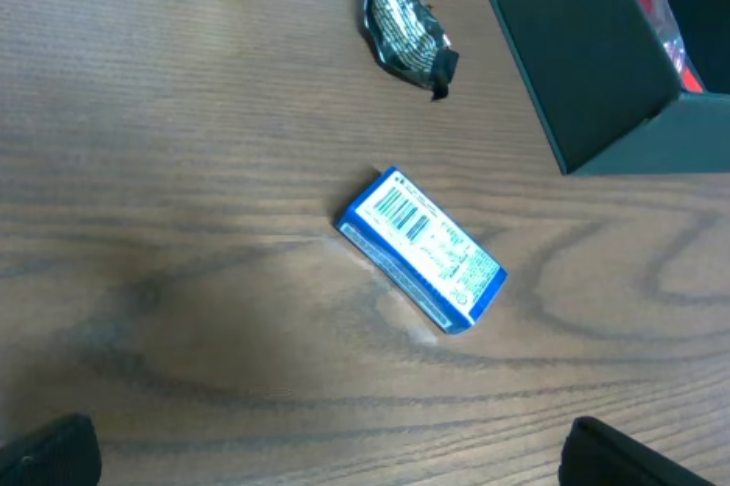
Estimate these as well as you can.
In reality, the small blue box located at x=400, y=229 is 40 millimeters wide.
The length of the small blue box located at x=400, y=229 is about 75 millimeters.
